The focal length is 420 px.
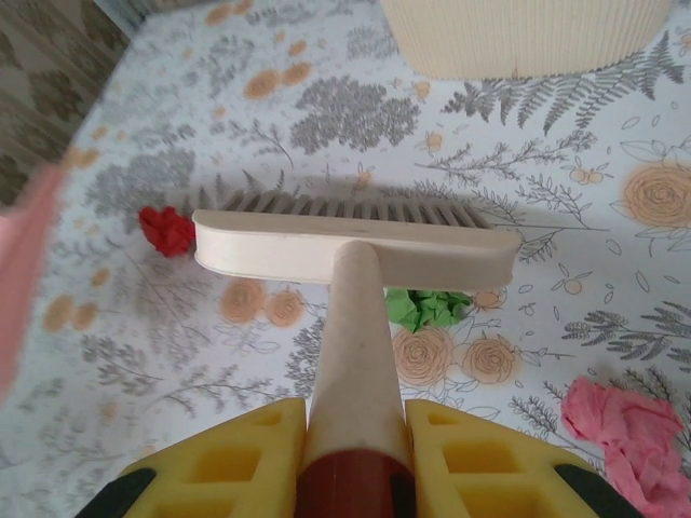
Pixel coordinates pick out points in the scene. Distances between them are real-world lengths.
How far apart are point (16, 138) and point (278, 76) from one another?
1.255ft

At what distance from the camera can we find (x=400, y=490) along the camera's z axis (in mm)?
73

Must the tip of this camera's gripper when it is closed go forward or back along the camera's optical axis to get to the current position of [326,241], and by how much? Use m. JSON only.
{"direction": "forward", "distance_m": 0.095}

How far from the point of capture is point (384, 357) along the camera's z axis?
110 mm

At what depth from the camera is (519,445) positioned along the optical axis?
0.235 ft

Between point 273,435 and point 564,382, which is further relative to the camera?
point 564,382

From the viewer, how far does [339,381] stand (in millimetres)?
98

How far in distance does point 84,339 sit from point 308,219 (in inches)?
11.70

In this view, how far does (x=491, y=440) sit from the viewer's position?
0.074m

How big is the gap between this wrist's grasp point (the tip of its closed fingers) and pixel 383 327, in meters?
0.037

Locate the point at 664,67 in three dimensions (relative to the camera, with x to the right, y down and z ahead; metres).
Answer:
(0.213, -0.129, 0.281)

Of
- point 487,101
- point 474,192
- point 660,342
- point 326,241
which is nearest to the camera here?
point 326,241

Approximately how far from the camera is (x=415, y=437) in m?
0.077

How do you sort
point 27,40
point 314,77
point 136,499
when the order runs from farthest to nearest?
point 27,40 > point 314,77 > point 136,499

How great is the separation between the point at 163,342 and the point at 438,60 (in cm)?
31.6

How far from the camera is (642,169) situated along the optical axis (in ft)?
0.846

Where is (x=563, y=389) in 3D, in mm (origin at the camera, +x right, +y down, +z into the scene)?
(116, 70, 226)

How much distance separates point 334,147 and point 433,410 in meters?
0.306

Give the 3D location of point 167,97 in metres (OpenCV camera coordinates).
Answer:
(-0.215, -0.191, 0.497)

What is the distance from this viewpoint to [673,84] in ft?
0.897

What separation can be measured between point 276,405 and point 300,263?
109mm

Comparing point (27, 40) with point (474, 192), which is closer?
point (474, 192)

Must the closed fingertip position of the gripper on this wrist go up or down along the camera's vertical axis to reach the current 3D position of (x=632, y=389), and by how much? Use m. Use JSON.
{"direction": "down", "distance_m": 0.031}

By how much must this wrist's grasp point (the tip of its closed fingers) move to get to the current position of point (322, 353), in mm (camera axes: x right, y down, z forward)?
(-8, -10, 23)

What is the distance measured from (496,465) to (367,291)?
0.251 ft

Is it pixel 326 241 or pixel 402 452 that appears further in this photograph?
pixel 326 241

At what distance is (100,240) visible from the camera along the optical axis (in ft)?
1.412
